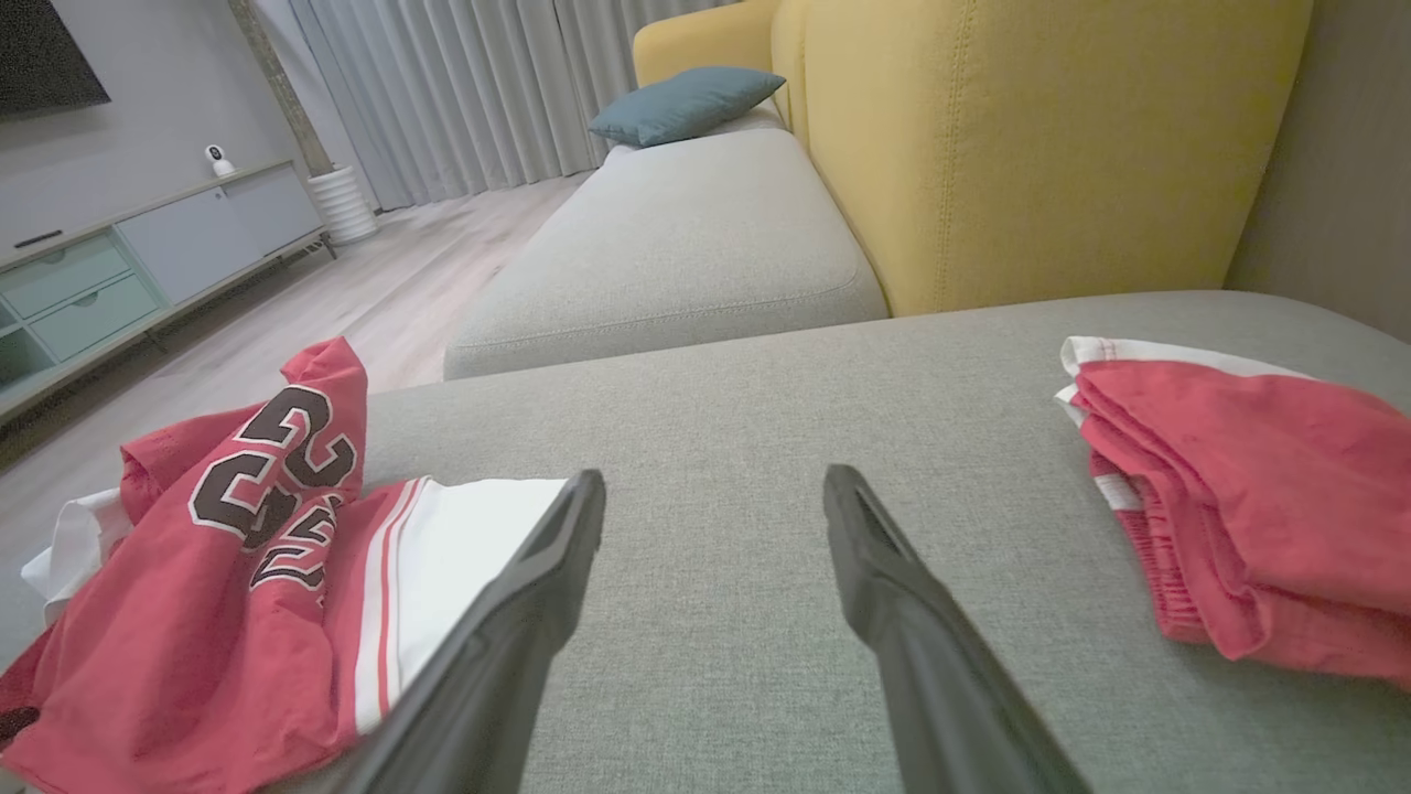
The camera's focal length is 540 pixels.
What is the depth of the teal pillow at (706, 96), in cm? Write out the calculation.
Physical span ≈ 52.3 cm
Edges: (604, 136), (769, 73)
Span in pixels = √((769 − 604)² + (136 − 73)²) = 177 px
Distance = focal length × physical span ÷ span in pixels = 540 × 52.3 ÷ 177 = 159.6 cm
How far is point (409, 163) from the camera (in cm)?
360.4
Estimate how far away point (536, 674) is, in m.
0.075
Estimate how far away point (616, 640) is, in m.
0.235
